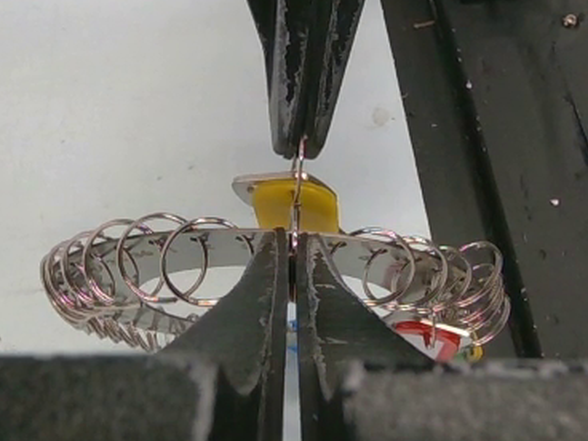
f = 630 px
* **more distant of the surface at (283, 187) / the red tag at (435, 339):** the red tag at (435, 339)
